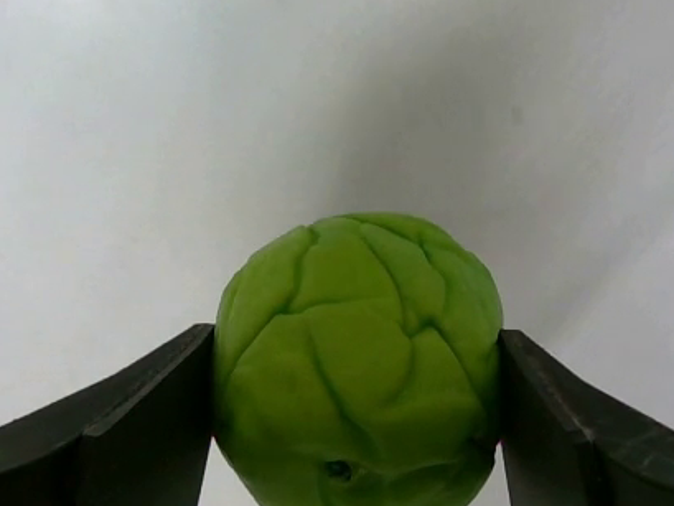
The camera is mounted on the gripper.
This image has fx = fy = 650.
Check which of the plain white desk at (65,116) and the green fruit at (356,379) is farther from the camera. The plain white desk.
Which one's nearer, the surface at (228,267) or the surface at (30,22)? The surface at (30,22).
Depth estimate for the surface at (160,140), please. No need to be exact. 229 millimetres.
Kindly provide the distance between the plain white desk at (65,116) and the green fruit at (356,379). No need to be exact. 161 millimetres.
